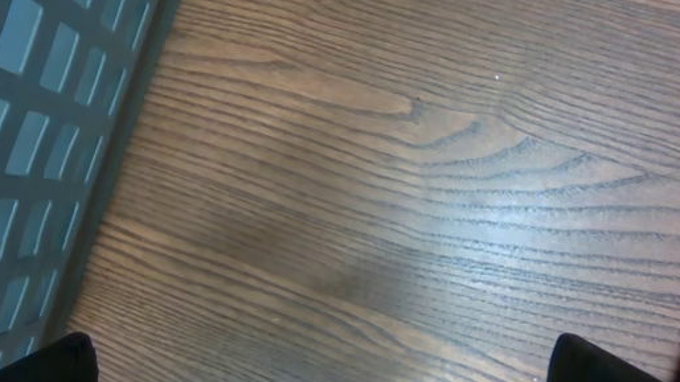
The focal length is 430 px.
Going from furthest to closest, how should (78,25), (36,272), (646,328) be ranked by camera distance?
(646,328), (36,272), (78,25)

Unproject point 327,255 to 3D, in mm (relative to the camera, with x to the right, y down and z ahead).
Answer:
(-8, 38, 247)

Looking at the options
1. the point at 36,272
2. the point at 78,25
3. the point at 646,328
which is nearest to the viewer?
the point at 78,25

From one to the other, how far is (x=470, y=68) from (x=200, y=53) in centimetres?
16.1

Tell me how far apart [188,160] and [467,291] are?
0.180m

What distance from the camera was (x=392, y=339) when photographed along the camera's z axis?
0.242 metres

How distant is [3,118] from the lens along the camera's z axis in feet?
0.470

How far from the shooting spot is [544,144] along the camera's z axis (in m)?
0.247

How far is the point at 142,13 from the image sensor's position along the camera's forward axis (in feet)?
0.696

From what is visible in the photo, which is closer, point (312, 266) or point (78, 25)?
point (78, 25)

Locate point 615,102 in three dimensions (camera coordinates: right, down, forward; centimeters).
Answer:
(15.3, -4.9, 24.7)

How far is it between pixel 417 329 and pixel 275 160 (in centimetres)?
12.7

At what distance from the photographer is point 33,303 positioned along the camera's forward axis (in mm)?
196

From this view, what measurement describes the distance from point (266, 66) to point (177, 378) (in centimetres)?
19.4

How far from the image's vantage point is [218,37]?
0.262 m

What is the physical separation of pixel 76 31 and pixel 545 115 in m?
0.236

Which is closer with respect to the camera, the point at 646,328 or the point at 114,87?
the point at 114,87

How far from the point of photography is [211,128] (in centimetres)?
25.7

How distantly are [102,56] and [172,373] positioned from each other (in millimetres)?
179

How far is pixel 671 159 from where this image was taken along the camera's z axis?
24.3cm

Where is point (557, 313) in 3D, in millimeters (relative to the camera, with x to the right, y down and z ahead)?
(119, 68, 239)

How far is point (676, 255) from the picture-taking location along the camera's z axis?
238 millimetres
